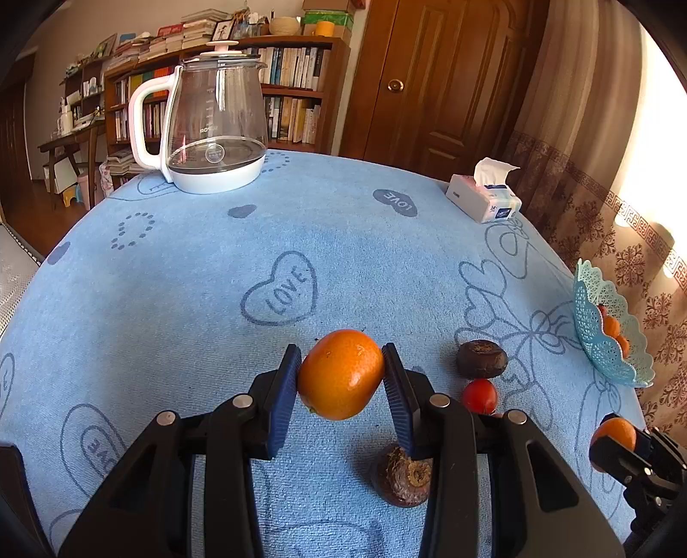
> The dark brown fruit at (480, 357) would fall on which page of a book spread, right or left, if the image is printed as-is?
Right.
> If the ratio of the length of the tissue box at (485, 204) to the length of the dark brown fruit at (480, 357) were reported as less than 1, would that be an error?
Yes.
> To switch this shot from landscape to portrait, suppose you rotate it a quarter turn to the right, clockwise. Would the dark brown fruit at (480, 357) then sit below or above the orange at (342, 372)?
Below.
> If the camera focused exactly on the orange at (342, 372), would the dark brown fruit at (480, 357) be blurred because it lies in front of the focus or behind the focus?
Behind the focus.
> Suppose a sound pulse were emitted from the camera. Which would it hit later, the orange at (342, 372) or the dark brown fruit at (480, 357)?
The dark brown fruit.
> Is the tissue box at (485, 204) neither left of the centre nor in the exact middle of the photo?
Yes.
